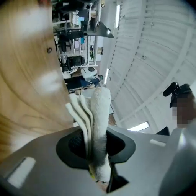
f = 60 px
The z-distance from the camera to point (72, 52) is 1.97 m.
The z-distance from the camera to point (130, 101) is 2.55 m.
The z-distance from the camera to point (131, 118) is 2.48 m.
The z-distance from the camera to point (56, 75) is 0.30 m.
